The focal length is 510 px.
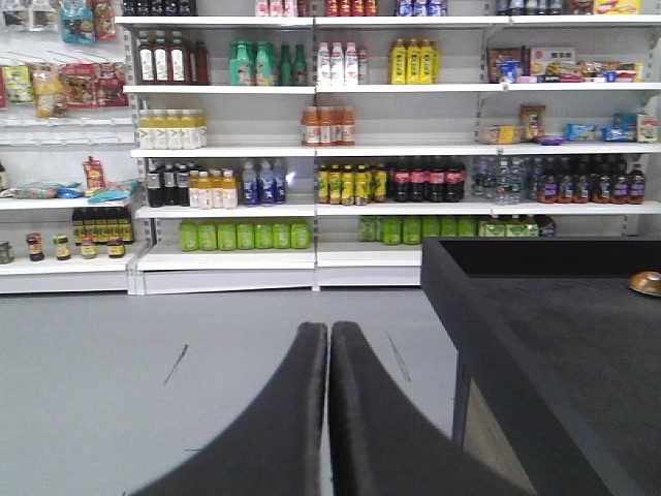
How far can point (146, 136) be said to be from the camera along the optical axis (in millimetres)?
2490

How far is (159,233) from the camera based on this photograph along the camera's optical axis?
293.6 cm

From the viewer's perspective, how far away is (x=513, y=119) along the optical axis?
2.80 meters

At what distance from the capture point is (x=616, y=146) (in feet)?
8.34

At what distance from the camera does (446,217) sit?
2779mm

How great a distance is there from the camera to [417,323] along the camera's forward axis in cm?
228.7

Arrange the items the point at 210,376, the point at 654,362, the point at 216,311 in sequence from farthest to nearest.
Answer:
the point at 216,311 > the point at 210,376 > the point at 654,362

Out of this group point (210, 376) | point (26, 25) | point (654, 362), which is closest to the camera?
point (654, 362)

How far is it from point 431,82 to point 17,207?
2079 millimetres

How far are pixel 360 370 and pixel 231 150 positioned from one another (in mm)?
2511

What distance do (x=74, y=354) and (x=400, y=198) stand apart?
1665 millimetres

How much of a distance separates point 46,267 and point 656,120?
3.15 m

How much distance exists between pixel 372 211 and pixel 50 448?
1672 mm

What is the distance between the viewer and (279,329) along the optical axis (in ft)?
7.32

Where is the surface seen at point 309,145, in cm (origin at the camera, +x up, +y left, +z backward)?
(44.4, 9.0, -262.4)

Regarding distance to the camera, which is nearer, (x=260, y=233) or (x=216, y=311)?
(x=216, y=311)

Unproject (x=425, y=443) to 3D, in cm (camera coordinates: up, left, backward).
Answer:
(-2.9, -1.4, -7.1)

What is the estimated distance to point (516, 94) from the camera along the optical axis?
2.76 m

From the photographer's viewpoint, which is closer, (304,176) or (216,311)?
(216,311)

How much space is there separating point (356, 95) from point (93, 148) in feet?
4.73

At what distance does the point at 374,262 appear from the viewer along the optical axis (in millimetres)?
2606

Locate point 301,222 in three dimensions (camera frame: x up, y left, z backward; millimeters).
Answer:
(48, 138, -2736)

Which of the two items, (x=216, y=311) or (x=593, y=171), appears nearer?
(x=216, y=311)
